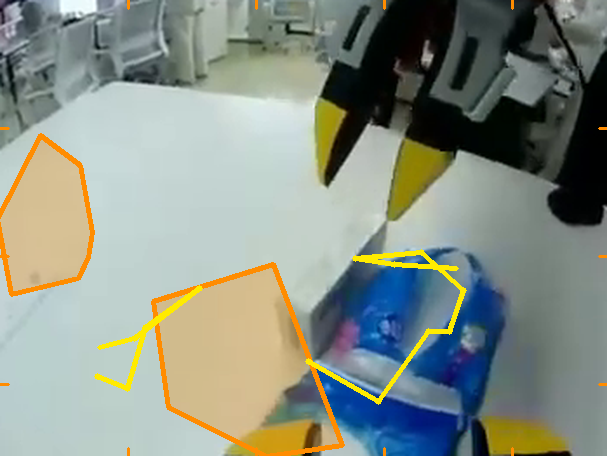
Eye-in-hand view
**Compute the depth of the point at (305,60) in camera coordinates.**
3607 mm

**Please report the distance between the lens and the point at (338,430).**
186 mm

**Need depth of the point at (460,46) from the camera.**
138 mm

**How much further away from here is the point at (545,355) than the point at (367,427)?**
58 mm

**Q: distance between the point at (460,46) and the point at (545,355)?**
254 mm

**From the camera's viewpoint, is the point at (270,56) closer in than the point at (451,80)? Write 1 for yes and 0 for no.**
0

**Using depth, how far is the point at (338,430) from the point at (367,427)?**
17 mm

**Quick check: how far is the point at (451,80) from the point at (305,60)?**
3855 mm

